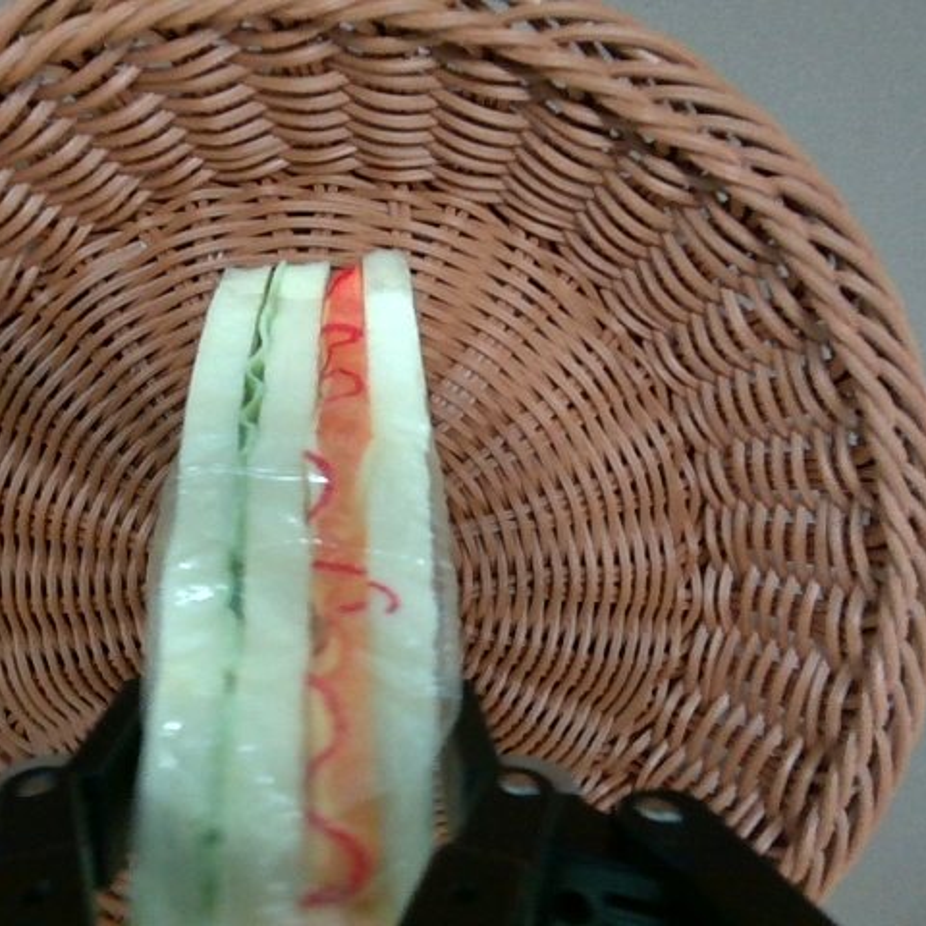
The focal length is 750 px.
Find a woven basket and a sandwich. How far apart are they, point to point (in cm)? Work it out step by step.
Woven basket: pixel (662, 386), depth ≈ 20.4 cm
Sandwich: pixel (299, 581), depth ≈ 13.1 cm
Offset in the image plane ≈ 10.2 cm
Depth offset = 20.4 - 13.1 = 7.3 cm
Distance = √(offset in the image plane² + depth offset²) = √(10.2² + 7.3²) = 12.5 cm
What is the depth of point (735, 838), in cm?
10.0
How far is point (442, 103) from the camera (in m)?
0.17
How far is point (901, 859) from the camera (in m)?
0.25
